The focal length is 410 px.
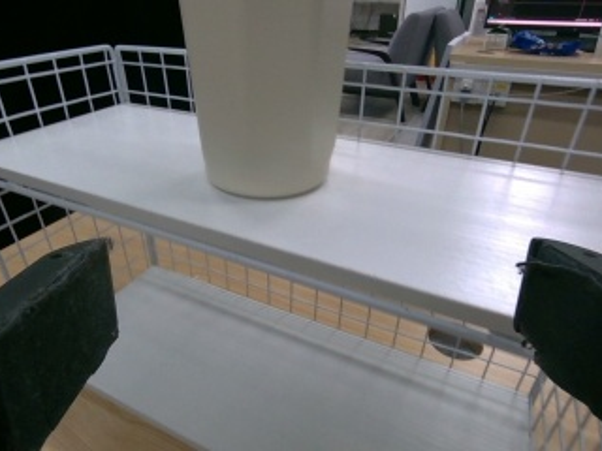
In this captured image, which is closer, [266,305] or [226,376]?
[226,376]

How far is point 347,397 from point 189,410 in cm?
12.2

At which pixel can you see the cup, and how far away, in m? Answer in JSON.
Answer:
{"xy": [266, 96], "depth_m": 0.190}

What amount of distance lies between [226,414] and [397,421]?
0.127m

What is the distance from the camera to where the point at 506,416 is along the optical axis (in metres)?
0.309

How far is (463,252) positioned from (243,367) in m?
0.224

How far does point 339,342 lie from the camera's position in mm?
365

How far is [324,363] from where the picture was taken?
34.5cm

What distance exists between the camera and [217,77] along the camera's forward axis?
19.0 centimetres

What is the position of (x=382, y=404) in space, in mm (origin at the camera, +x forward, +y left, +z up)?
(314, -62, -137)

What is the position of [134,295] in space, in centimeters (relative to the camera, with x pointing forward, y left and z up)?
(41.7, 17.4, -7.4)

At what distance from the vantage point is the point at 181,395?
0.317m

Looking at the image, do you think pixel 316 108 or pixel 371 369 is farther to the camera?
pixel 371 369

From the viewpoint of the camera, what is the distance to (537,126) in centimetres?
137.2

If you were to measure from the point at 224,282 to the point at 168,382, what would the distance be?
144mm

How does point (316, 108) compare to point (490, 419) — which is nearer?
point (316, 108)

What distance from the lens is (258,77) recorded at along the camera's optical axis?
184mm

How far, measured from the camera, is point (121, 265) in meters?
0.485
